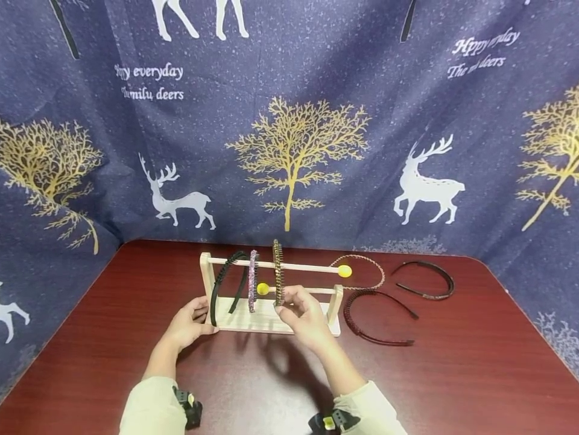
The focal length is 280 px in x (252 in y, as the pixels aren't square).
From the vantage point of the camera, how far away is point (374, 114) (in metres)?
0.568

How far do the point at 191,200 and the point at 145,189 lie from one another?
0.357ft

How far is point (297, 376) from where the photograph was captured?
20.06 inches

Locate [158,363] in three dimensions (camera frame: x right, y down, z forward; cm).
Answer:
(-20.9, 26.0, 43.8)

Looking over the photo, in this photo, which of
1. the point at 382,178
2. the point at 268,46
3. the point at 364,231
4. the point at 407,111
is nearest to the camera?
the point at 268,46

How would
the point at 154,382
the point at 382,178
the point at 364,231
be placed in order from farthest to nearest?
the point at 364,231 > the point at 382,178 > the point at 154,382

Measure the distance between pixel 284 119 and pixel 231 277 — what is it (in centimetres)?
41.1

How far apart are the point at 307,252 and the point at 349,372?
41.1 cm

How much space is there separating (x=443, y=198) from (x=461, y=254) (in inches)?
8.67

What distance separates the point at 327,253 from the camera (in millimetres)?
817

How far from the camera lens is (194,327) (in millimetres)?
513

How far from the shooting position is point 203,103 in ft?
1.668

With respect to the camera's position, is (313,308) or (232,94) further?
(232,94)

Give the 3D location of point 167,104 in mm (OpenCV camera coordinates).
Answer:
(-225, -232, 505)

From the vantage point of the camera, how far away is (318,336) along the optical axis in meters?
0.436

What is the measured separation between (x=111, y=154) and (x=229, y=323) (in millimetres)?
496

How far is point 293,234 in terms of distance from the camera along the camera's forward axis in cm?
76.2

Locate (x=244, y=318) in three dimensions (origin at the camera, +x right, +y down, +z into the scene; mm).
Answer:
(-95, 237, 591)

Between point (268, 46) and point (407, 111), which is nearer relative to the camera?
point (268, 46)

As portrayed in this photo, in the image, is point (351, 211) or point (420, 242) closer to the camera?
point (351, 211)

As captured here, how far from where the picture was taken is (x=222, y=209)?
70.2cm

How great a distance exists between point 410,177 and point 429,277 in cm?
28.0

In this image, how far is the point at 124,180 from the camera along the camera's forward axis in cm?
65.6
